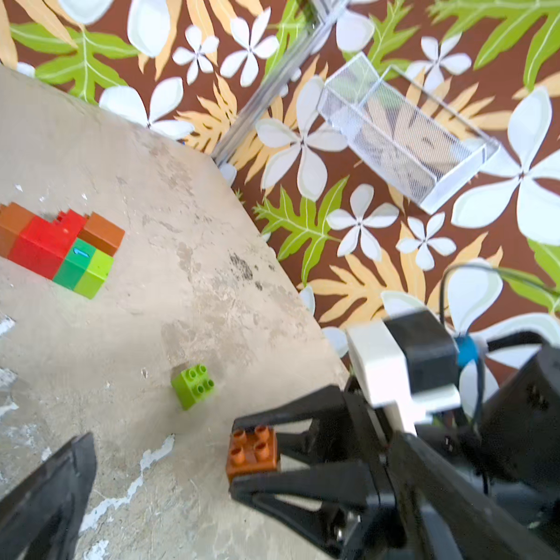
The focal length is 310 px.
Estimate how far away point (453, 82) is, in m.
0.573
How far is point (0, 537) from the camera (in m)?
0.061
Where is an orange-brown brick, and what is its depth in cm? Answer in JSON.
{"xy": [255, 446], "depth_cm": 20.3}
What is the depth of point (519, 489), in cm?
17.7
